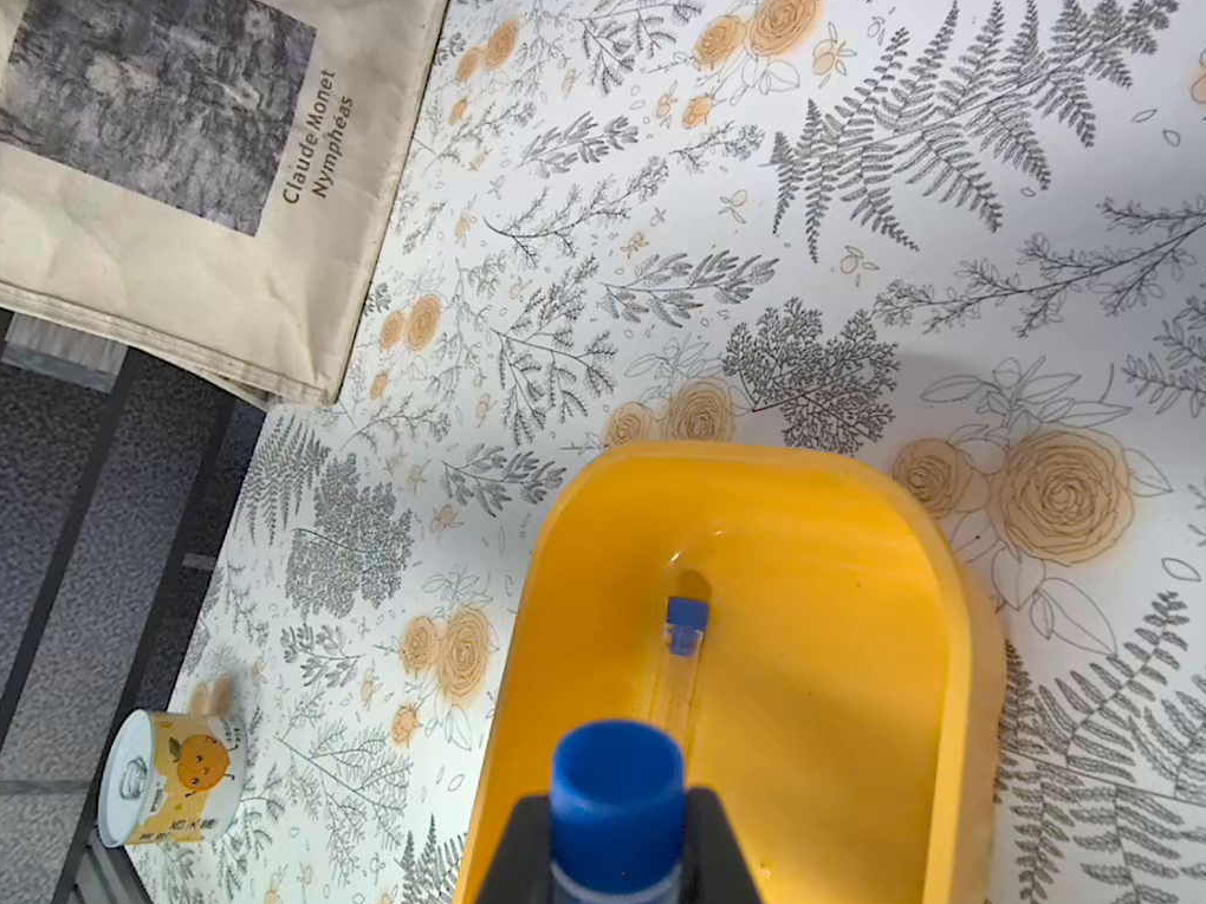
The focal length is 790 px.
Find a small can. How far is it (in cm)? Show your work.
Position in the image: (172, 775)
Edges: (103, 778), (239, 778)
Span in the image = 239 − 103 = 136 px
True span ≈ 8.6 cm
Distance = focal length × true span / span in the image = 790 × 8.6 / 136 = 50.0 cm
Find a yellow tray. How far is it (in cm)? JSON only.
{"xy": [849, 682], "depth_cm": 26.9}
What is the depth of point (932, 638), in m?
0.254
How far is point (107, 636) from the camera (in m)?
0.667
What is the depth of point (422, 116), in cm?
63.3
